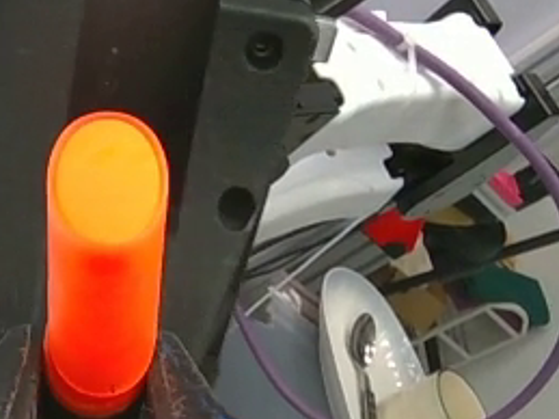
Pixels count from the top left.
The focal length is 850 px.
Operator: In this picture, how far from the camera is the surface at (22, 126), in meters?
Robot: That's 0.169 meters.
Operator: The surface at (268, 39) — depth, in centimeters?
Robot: Approximately 17.8 centimeters.
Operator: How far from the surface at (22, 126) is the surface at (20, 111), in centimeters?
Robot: Somewhere around 0.3 centimeters.
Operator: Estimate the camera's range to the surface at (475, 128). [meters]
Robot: 0.508 meters, roughly.
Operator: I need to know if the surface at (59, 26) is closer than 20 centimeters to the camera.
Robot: yes
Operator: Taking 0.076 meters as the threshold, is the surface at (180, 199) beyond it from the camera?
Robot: yes
